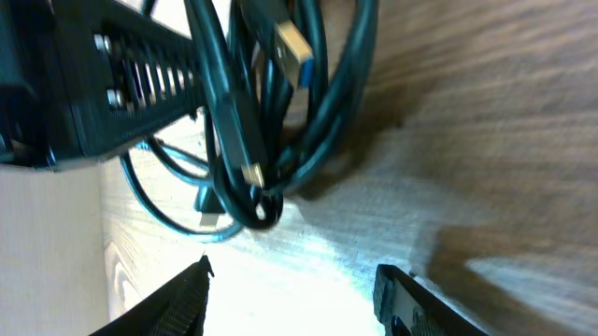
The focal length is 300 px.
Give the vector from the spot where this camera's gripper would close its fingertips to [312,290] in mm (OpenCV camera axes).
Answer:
(8, 23, 47)

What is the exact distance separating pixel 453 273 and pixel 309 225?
65 millimetres

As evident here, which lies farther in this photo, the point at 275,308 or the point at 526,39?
the point at 275,308

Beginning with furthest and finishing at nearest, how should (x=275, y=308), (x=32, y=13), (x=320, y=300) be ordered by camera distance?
(x=275, y=308) > (x=320, y=300) > (x=32, y=13)

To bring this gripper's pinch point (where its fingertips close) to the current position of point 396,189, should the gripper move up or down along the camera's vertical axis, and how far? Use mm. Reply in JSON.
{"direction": "up", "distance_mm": 27}

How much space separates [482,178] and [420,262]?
34 millimetres

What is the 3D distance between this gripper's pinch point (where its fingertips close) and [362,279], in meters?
0.037

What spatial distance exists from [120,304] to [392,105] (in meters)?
0.631

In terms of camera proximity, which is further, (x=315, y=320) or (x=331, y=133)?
(x=315, y=320)

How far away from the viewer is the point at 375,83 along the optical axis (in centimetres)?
10.9

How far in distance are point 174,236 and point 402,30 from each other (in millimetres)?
268

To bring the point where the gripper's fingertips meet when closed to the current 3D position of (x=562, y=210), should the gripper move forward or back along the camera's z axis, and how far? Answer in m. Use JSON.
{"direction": "back", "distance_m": 0.023}

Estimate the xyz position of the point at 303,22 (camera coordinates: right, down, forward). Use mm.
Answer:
(2, -48, 99)

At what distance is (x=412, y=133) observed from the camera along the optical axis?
0.099m

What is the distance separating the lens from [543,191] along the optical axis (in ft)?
0.243

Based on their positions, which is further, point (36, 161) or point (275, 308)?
point (275, 308)

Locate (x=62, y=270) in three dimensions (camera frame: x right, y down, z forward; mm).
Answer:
(-485, 214, 622)

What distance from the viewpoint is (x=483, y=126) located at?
3.28 inches

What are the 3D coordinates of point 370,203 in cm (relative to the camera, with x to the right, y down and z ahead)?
(2.8, 1.4, 11.4)

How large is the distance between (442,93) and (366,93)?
2.8 centimetres

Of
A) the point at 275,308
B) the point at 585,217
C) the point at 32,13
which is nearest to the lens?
the point at 585,217

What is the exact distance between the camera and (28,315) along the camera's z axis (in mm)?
586

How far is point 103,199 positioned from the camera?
635 mm

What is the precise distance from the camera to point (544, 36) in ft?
0.237

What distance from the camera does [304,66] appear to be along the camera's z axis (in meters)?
0.089

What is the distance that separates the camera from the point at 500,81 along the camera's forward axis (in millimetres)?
80

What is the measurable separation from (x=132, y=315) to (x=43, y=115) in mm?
70
